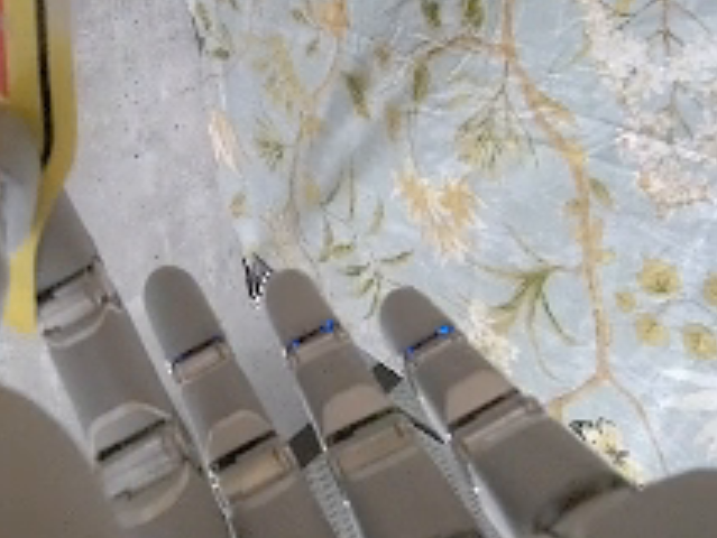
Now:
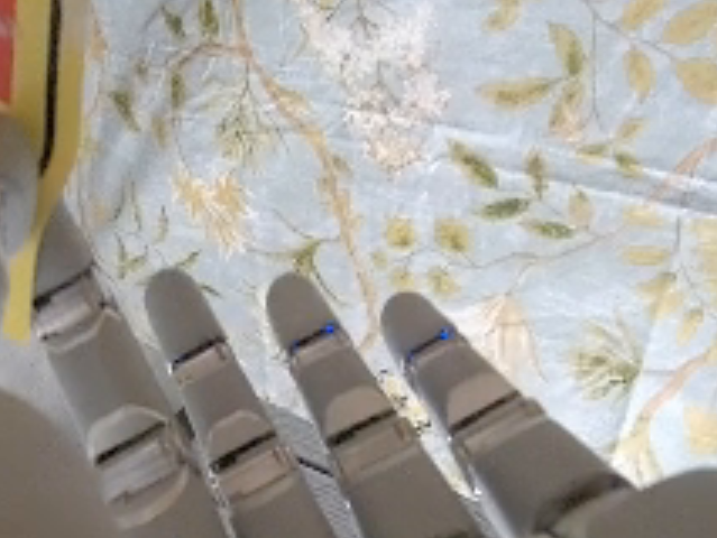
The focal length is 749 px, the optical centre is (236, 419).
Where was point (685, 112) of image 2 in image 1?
out of view
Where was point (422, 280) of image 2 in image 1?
[674, 334]
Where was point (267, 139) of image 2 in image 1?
[515, 148]
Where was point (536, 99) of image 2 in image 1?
out of view
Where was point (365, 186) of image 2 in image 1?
[625, 219]
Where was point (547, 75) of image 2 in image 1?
out of view
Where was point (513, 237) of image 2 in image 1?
out of view
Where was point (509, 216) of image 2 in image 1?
out of view
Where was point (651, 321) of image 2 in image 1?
out of view
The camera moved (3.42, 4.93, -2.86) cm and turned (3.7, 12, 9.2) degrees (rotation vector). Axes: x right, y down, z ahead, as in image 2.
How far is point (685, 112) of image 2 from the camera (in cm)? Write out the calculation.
In image 1: out of view, so can't triangulate
Depth by eye ≈ 46.3 cm
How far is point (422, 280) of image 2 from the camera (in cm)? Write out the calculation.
In image 1: (674, 334)
Lens distortion: small, but non-square pixels can throw off triangulation
Depth by eye ≈ 66.3 cm
